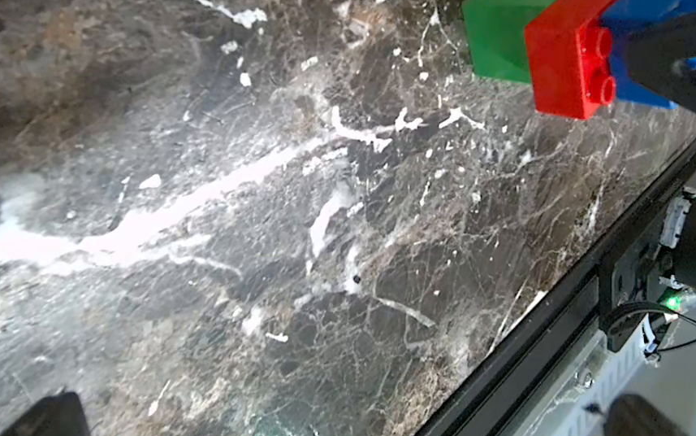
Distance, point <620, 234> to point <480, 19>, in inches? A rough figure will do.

about 9 inches

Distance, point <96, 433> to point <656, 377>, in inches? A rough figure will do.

about 18 inches

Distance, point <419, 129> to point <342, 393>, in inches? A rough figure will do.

about 4 inches

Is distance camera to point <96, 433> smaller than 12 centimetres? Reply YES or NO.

NO

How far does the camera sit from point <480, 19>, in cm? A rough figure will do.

about 21 centimetres

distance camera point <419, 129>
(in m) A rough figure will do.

about 0.22 metres

